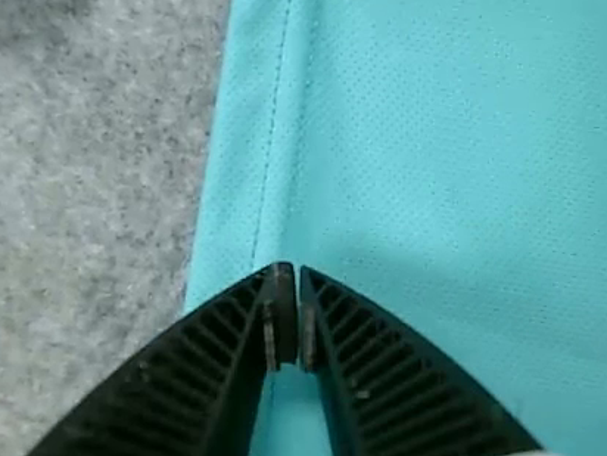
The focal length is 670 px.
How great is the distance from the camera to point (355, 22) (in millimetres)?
141

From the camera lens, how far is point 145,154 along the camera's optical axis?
0.150 meters

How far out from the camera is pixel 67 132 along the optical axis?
150mm

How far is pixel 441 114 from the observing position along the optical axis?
0.465 feet

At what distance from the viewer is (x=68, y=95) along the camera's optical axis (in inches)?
5.90

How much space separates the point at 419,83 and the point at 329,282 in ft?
0.162

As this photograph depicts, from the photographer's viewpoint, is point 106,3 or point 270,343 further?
point 106,3

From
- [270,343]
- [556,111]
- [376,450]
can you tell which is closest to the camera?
[376,450]

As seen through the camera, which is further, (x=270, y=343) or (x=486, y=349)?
(x=486, y=349)

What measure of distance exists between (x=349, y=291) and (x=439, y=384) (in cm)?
2.9

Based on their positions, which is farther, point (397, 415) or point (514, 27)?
point (514, 27)

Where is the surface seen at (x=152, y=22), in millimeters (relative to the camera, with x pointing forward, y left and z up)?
(149, 34, 46)

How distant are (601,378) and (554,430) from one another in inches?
0.58

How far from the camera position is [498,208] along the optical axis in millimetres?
142

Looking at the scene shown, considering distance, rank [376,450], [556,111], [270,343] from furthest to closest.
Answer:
[556,111] > [270,343] > [376,450]

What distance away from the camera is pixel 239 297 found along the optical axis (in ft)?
0.401

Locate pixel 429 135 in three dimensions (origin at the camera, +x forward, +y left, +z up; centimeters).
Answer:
(14.2, -2.7, 2.0)

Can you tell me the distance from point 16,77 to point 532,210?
117 mm

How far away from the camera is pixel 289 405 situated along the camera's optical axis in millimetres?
143

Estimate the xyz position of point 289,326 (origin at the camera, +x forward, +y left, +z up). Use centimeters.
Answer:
(12.3, 0.3, -1.8)

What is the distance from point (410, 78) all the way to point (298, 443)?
80 mm

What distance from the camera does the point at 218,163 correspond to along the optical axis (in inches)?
5.66

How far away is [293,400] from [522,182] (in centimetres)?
6.7
